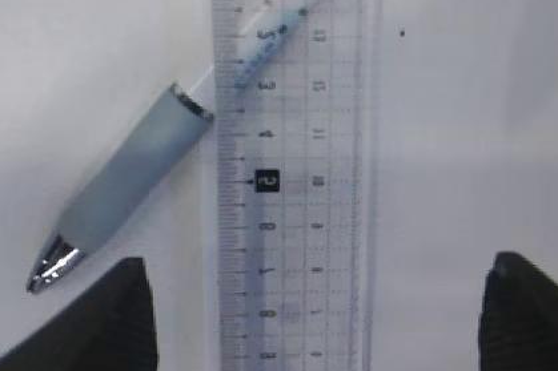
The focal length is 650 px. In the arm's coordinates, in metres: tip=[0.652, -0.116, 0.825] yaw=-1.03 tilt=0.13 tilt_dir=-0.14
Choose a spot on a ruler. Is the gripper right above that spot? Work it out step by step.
Ruler: pixel (293, 189)
Going straight down, the gripper lands at: (306, 221)
Offset right in the image: about -0.003 m
Offset up in the image: about 0.007 m
Image right, in the arm's axes = (cos(yaw), sin(yaw)) = (cos(-1.03), sin(-1.03)) = (0.515, -0.857)
Image up, in the arm's axes = (-sin(yaw), cos(yaw)) = (0.857, 0.515)
Move = offset right * image right + offset up * image up = -0.003 * (0.515, -0.857) + 0.007 * (0.857, 0.515) = (0.004, 0.006) m
Goal = tip + move = (0.652, -0.116) + (0.004, 0.006) = (0.656, -0.110) m
Length of the move = sqrt(0.004^2 + 0.006^2) = 0.007 m
Lined up (within 0.02 m)? 0.007 < 0.02, so yes
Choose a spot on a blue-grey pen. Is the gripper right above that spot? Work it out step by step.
Blue-grey pen: pixel (141, 168)
Going straight down, the gripper lands at: (306, 221)
Offset right in the image: about -0.034 m
Offset up in the image: about 0.013 m
Image right, in the arm's axes = (cos(yaw), sin(yaw)) = (cos(-1.03), sin(-1.03)) = (0.515, -0.857)
Image up, in the arm's axes = (-sin(yaw), cos(yaw)) = (0.857, 0.515)
Move = offset right * image right + offset up * image up = -0.034 * (0.515, -0.857) + 0.013 * (0.857, 0.515) = (-0.006, 0.036) m
Goal = tip + move = (0.652, -0.116) + (-0.006, 0.036) = (0.646, -0.080) m
Length of the move = sqrt((-0.006)^2 + 0.036^2) = 0.036 m
Lined up (within 0.02 m)? 0.036 >= 0.02, so no
